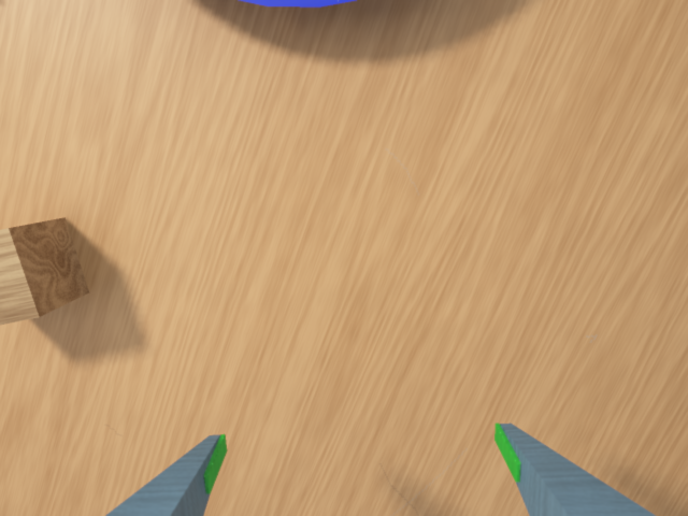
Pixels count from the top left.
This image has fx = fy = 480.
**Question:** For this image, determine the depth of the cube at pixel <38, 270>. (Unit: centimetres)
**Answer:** I'd say 14.9 centimetres.

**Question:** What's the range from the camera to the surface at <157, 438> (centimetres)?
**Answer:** I'd estimate 18.3 centimetres.

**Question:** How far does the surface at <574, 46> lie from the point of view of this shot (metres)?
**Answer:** That's 0.152 metres.

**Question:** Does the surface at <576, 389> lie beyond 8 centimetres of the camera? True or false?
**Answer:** true

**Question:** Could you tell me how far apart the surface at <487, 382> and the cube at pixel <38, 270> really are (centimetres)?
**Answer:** About 15.5 centimetres apart.

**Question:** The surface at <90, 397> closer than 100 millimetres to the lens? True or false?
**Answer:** false

